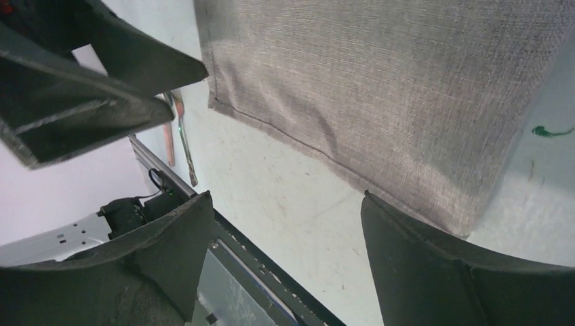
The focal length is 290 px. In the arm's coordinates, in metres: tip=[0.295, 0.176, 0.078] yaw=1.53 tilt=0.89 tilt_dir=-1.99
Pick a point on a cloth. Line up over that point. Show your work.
Cloth: pixel (392, 84)
Where the gripper would land: (369, 149)
Error right in the image ≈ 0.007 m
Error up in the image ≈ 0.044 m
Image right, in the arm's axes = (cos(yaw), sin(yaw)) = (cos(1.53), sin(1.53)) = (0.041, 0.999)
Image up, in the arm's axes = (-sin(yaw), cos(yaw)) = (-0.999, 0.041)
Move = error right * image right + error up * image up = 0.007 * (0.041, 0.999) + 0.044 * (-0.999, 0.041) = (-0.044, 0.009) m
Goal = tip + move = (0.295, 0.176) + (-0.044, 0.009) = (0.251, 0.185) m
Distance to move = sqrt((-0.044)^2 + 0.009^2) = 0.045 m
Lined up before the move (within 0.02 m)? 0.045 >= 0.02, so no
